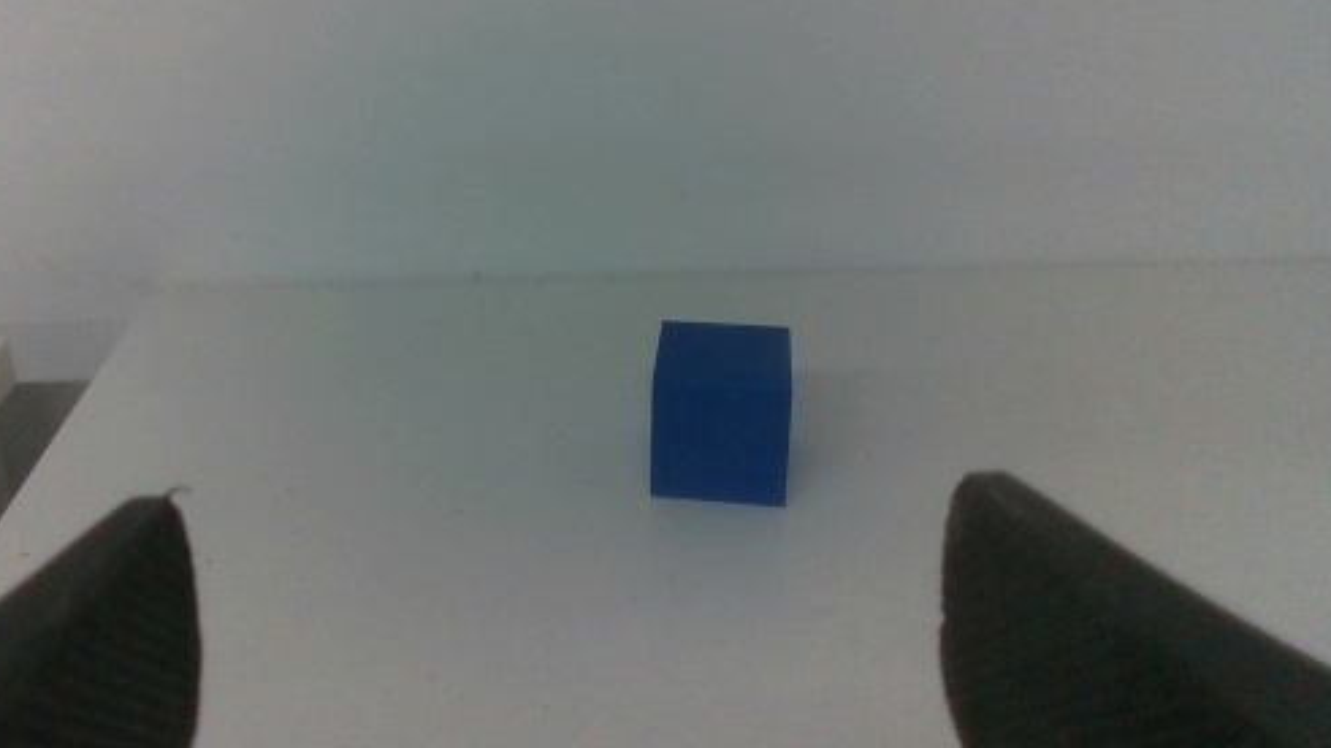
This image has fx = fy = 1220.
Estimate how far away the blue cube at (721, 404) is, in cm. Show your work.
Physical size ≈ 6.7 cm
Opposite edges: (717, 500), (725, 327)
Size in pixels = √((725 − 717)² + (500 − 327)²) = 173 px
Distance from the camera = focal length × physical size ÷ size in pixels = 1220 × 6.7 ÷ 173 = 47.2 cm
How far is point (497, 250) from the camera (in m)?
0.638
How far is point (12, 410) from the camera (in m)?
0.608
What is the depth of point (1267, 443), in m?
0.479
